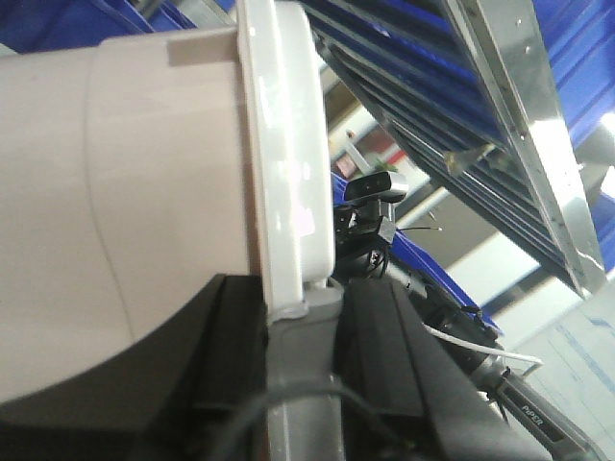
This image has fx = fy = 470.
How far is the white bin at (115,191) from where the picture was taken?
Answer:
~11.4 cm
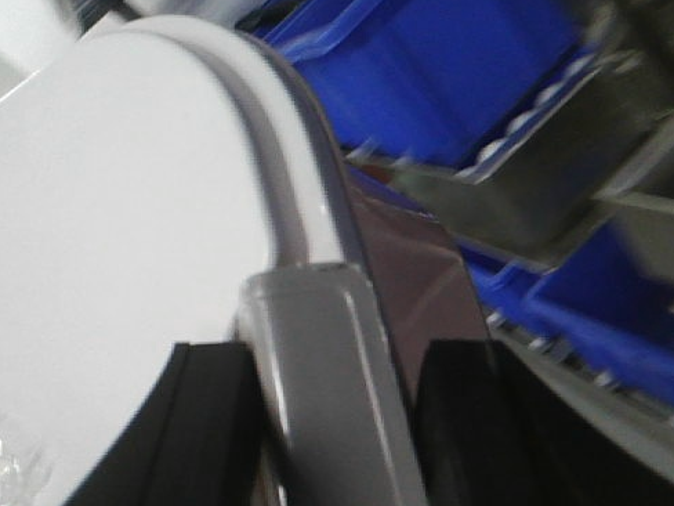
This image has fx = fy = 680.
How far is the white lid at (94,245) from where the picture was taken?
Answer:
~18.1 cm
